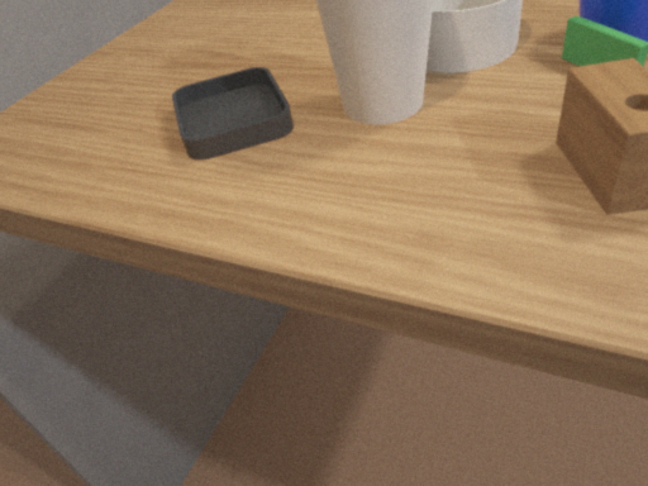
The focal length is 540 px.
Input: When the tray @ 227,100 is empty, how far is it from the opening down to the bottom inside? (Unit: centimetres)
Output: 1.3
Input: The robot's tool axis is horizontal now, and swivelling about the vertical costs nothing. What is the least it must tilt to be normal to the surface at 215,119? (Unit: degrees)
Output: 90
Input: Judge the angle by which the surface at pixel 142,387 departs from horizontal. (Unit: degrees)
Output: 90
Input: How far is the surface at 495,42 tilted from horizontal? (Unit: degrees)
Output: 89
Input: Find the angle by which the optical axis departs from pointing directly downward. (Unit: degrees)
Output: 48
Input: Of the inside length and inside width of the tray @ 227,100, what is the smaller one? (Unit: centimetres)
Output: 7.2
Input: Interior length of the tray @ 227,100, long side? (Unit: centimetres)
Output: 8.5
